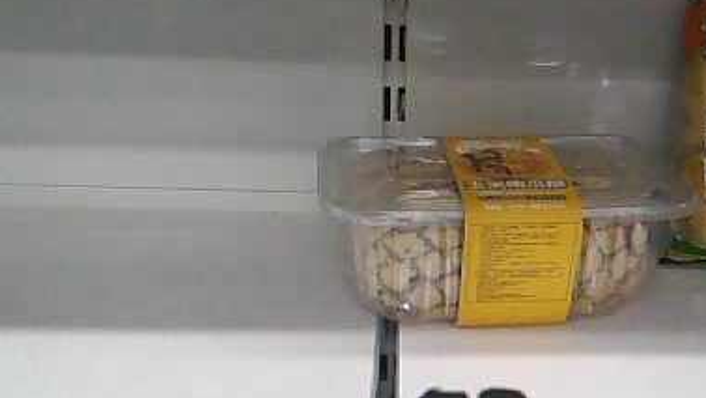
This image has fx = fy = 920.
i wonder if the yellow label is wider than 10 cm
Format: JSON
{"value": false}

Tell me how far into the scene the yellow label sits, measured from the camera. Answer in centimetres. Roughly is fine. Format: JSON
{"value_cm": 55}

